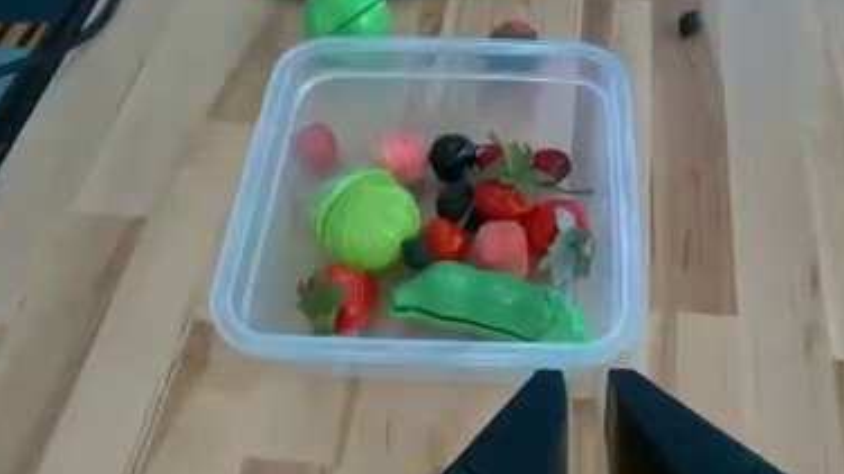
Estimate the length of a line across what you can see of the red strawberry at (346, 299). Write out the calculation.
Physical span ~ 3.6 cm
Edge pixels: (299, 299), (375, 299)
Span in the image = 375 - 299 = 76 px
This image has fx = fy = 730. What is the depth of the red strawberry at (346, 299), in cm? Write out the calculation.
Distance from the camera = focal length * physical span / span in the image = 730 * 3.6 / 76 = 34.6 cm
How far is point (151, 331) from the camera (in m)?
0.35
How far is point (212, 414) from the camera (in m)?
0.33
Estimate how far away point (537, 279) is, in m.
0.35
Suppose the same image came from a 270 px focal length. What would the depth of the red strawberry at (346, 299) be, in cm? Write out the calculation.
Distance from the camera = focal length * physical span / span in the image = 270 * 3.6 / 76 = 12.8 cm
